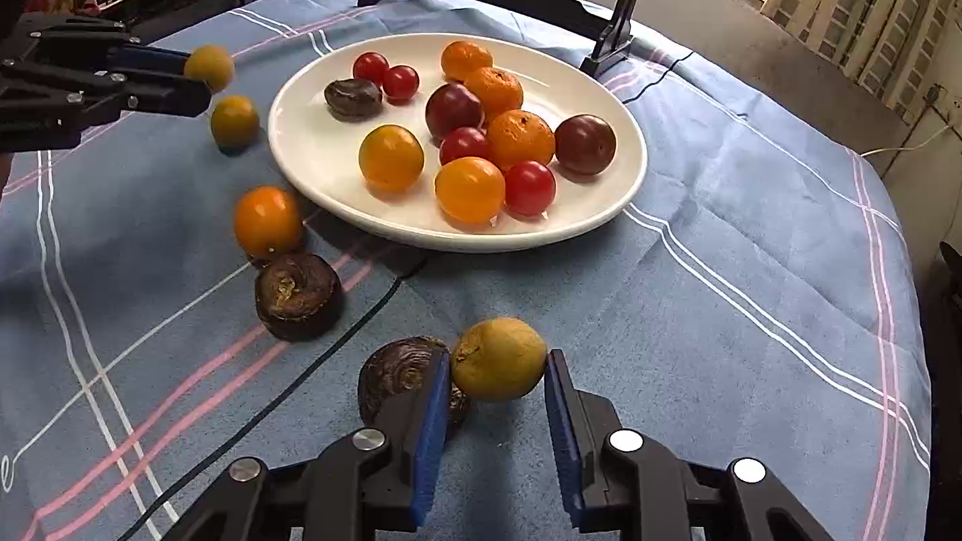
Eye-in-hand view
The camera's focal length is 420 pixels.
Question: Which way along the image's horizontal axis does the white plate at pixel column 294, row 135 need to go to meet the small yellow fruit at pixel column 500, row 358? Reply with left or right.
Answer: right

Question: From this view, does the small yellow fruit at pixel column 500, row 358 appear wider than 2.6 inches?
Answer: no

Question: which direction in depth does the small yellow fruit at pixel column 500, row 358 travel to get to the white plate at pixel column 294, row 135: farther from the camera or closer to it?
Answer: farther

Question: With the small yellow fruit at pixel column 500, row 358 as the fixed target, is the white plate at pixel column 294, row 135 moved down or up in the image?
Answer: down

